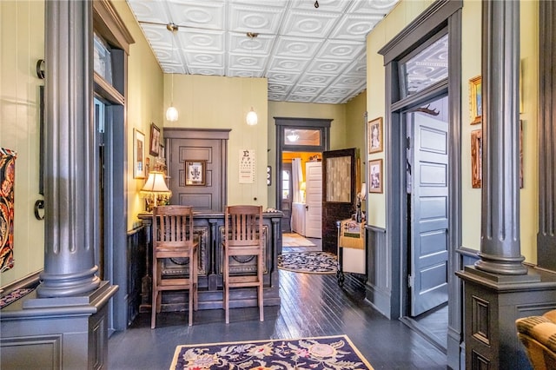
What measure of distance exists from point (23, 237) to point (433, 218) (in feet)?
12.3

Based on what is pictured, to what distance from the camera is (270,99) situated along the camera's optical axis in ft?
23.3

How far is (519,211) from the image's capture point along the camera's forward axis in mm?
1940

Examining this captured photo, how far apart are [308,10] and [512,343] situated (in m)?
3.27

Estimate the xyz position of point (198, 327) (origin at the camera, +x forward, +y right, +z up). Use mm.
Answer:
(3316, -785, -1403)

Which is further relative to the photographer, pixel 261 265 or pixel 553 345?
pixel 261 265

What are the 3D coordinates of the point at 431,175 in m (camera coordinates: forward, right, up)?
(3.82, 1.75, 0.10)

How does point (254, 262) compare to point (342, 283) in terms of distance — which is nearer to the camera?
point (254, 262)

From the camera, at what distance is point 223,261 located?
153 inches

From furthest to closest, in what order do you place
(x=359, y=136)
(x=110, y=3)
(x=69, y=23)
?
(x=359, y=136) → (x=110, y=3) → (x=69, y=23)

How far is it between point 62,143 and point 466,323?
2310 mm

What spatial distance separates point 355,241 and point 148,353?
2.73 m

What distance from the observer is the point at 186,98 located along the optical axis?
5590mm

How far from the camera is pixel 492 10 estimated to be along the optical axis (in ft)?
6.01

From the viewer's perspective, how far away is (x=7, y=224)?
59.9 inches

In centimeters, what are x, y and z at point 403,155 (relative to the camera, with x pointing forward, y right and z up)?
(362, 135, 31)

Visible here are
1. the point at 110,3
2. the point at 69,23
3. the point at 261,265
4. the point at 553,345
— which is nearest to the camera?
the point at 553,345

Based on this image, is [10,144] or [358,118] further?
[358,118]

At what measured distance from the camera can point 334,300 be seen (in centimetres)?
413

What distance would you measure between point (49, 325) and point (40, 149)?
3.19ft

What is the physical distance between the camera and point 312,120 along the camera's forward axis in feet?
24.1

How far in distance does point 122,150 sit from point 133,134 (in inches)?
16.0

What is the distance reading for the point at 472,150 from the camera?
247 cm
